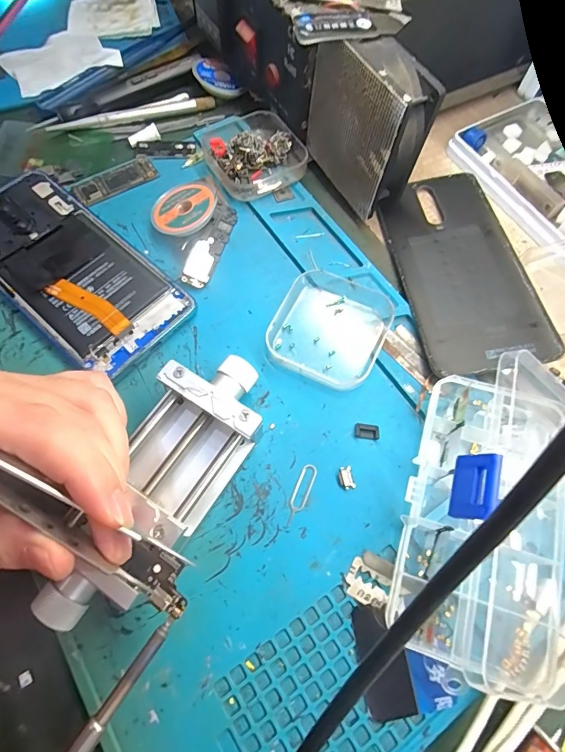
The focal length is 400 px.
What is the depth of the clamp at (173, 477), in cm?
19.3
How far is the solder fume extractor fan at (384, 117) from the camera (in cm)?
24.9
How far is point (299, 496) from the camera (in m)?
0.206
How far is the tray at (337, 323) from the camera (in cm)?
24.0
